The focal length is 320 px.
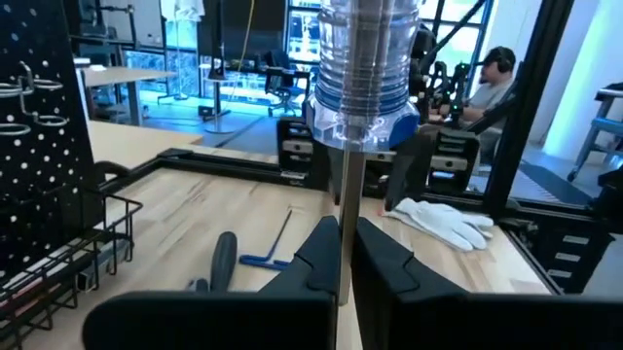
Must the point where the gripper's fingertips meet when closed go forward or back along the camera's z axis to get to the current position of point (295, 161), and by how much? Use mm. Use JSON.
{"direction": "forward", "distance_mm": 211}

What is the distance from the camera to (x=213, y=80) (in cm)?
440.0

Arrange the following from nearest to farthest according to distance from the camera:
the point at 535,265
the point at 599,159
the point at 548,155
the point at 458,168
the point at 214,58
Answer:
the point at 458,168
the point at 535,265
the point at 599,159
the point at 548,155
the point at 214,58

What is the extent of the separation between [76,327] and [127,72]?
12.694ft

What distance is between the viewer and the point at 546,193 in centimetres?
250.6

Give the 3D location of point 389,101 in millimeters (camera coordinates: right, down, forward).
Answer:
(19, -19, 80)

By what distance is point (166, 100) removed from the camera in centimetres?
481.8

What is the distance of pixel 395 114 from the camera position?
3.19 inches

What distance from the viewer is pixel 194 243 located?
0.465 m

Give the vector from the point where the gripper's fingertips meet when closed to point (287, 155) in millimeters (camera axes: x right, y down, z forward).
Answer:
(-37, -42, 207)

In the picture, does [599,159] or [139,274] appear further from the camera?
[599,159]

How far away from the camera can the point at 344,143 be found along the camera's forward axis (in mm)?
82

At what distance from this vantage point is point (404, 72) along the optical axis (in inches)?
3.15

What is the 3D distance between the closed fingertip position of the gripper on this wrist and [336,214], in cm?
48.4

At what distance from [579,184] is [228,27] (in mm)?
4624

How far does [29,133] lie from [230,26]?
15.804 ft

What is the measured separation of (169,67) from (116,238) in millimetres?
4934

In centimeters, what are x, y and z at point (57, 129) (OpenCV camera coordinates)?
(-30.5, -5.7, 37.0)

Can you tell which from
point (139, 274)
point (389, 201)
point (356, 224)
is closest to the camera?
point (356, 224)

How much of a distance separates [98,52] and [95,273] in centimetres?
464.5

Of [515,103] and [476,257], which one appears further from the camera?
[515,103]

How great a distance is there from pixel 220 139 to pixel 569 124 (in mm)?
3834

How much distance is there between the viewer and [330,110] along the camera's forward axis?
8.2cm

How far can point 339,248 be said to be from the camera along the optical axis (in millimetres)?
80

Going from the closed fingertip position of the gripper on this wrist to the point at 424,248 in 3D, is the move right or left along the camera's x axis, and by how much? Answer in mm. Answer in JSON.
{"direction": "right", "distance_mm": 169}

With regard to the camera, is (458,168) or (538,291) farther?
(538,291)

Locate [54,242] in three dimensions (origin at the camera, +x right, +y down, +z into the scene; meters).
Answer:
(-0.320, 0.079, 0.383)
